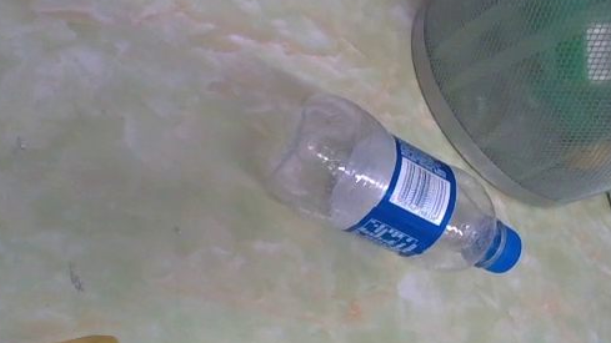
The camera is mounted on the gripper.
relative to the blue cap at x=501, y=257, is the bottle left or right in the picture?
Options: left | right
left
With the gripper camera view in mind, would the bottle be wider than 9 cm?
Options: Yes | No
No
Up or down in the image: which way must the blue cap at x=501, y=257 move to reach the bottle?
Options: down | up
up
